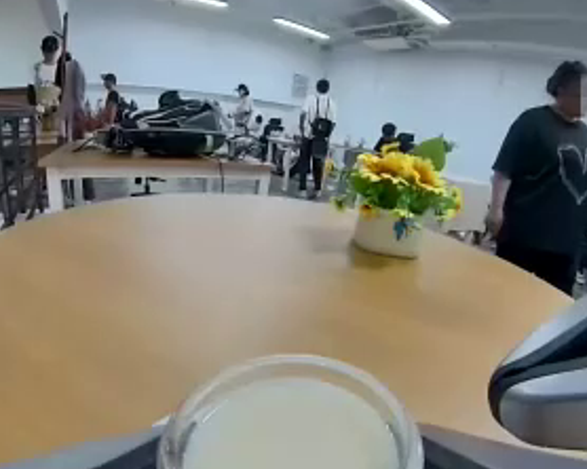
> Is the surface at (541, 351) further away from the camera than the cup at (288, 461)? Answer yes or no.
yes
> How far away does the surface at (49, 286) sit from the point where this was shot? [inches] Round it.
12 inches
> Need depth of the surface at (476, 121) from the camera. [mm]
4802 millimeters
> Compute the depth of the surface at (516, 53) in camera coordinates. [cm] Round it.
420 centimeters
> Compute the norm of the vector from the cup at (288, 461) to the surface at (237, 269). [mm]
351 millimeters
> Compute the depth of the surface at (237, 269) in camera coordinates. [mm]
405 millimeters
